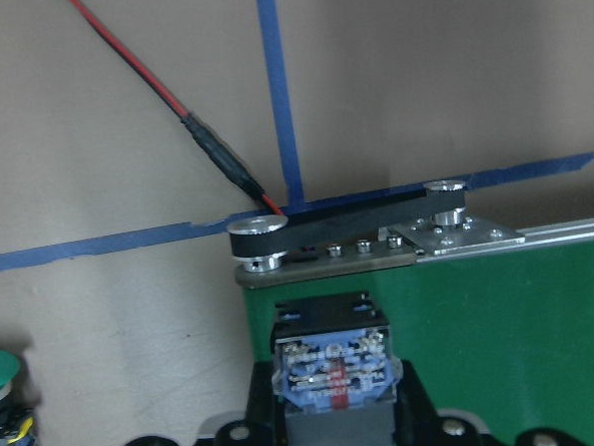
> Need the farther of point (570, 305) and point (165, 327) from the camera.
point (165, 327)
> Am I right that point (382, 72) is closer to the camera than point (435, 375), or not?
nope
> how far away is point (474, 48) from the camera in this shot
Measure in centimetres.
26.6 cm
